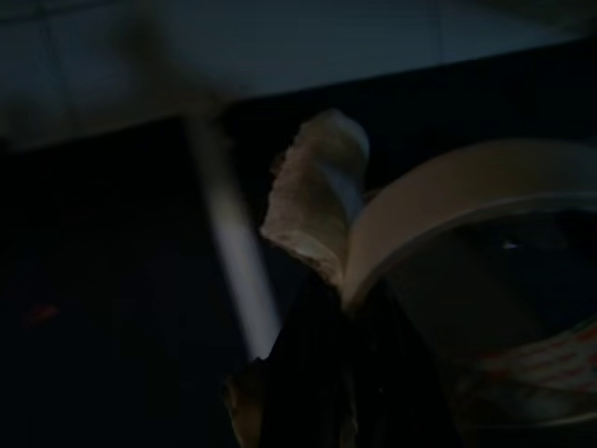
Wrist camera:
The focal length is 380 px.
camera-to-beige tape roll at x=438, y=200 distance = 2.8 inches
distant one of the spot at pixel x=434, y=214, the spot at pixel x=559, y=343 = The spot at pixel x=559, y=343
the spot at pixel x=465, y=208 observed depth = 2.7 inches
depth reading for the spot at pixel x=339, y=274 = 3.2 inches
